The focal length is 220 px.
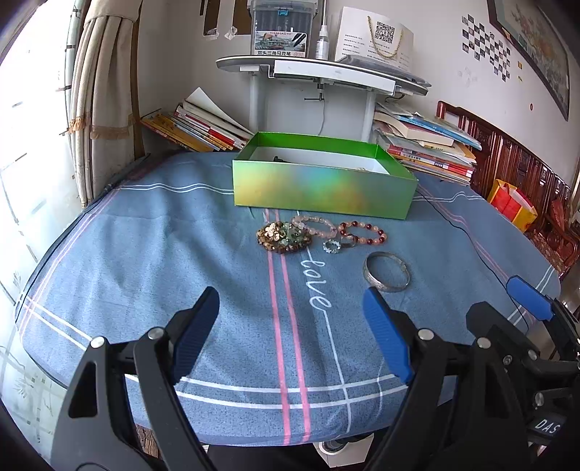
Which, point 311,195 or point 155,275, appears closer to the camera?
point 155,275

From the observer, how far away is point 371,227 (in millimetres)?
309

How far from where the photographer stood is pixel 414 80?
0.359 metres

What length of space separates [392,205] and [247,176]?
22.1cm

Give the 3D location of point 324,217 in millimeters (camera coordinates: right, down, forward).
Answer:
(52, -18, 324)

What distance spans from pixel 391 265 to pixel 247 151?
29.6 centimetres

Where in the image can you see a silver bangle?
[387, 272]

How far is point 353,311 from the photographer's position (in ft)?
0.639

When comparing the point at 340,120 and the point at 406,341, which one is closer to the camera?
the point at 406,341

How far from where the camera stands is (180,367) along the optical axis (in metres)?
0.061

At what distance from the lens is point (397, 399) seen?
4.77 inches

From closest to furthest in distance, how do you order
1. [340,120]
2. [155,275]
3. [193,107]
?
[155,275], [193,107], [340,120]

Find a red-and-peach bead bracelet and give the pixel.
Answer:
(363, 232)

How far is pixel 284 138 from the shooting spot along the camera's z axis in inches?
17.83

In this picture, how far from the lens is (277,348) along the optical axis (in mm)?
161

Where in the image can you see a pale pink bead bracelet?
(315,225)

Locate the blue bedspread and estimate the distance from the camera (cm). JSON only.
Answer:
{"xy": [145, 254], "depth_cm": 23.0}

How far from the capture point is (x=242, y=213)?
316 mm

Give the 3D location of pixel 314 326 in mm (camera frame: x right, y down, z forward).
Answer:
(21, 84, 180)

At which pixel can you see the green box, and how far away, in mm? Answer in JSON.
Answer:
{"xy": [323, 190], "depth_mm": 309}

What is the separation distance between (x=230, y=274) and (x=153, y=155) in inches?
19.98

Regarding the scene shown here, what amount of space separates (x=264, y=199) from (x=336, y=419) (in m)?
0.284
